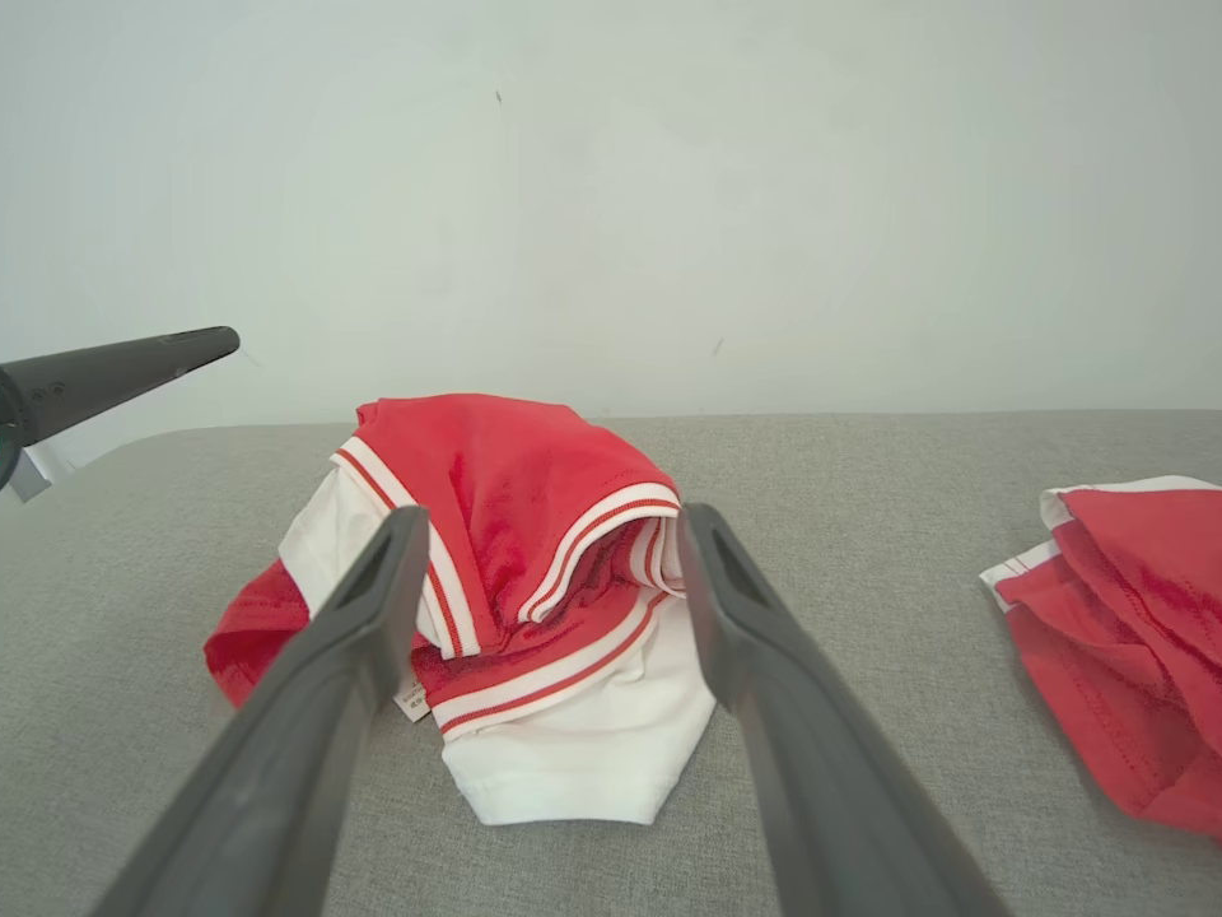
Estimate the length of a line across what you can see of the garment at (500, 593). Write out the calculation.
Actual size ~ 13.9 cm
Edge pixels: (437, 726), (584, 420)
Apparent size = sqrt((584 - 437)**2 + (726 - 420)**2) = 339 px
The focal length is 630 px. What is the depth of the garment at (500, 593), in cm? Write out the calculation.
Distance from the camera = focal length * actual size / apparent size = 630 * 13.9 / 339 = 25.8 cm
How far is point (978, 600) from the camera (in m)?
0.275
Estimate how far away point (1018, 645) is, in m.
0.242
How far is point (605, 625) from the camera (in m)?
0.251
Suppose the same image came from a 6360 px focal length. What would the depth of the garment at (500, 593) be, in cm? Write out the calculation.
Distance from the camera = focal length * actual size / apparent size = 6360 * 13.9 / 339 = 260.8 cm
